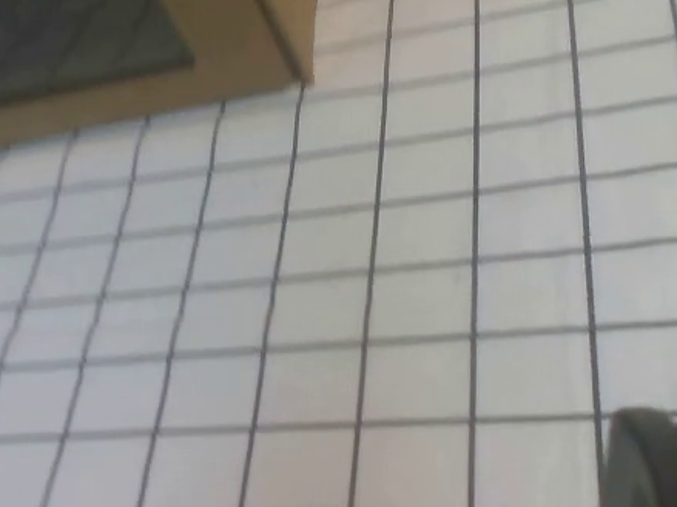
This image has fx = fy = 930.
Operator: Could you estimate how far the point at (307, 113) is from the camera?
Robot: 51 cm
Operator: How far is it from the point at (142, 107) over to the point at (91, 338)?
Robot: 14 cm
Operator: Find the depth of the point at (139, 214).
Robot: 51 cm
